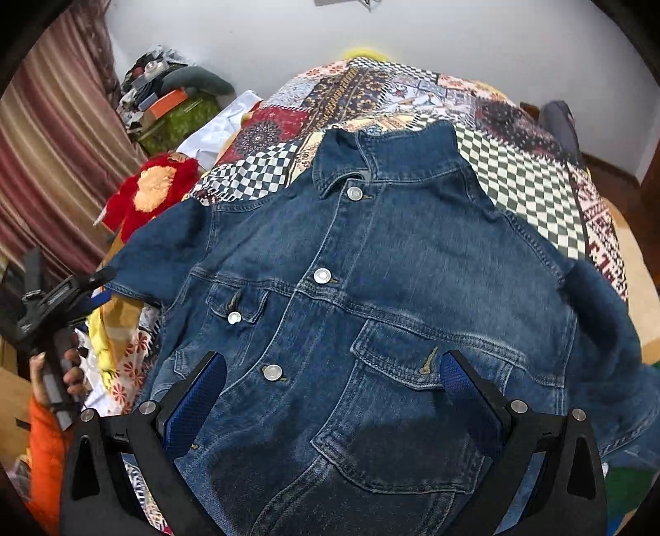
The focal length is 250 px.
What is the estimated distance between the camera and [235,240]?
1.113 feet

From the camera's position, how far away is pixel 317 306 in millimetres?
229

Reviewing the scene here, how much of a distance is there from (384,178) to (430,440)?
253 mm

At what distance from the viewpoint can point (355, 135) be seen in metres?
0.28

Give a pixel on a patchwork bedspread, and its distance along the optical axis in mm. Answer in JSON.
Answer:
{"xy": [515, 165], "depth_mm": 271}

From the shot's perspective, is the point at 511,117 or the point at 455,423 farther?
the point at 511,117

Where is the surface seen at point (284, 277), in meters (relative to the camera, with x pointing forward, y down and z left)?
(0.250, -0.001, 0.049)

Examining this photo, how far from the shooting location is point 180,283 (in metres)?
0.33

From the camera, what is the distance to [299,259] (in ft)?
0.85

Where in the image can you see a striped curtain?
[54,165]

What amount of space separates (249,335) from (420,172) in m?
0.25

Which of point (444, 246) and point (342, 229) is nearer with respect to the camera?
point (444, 246)

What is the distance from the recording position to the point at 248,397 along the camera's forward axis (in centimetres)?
18.3

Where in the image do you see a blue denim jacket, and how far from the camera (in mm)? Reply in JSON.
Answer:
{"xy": [371, 296], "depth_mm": 225}

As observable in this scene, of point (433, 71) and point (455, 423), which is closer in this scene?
point (455, 423)

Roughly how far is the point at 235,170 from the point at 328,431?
0.43 metres

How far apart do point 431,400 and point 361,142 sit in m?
0.29

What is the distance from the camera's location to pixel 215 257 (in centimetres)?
33.8

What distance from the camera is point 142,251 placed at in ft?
1.05

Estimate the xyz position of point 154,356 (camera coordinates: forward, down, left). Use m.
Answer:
(0.308, 0.121, 0.276)
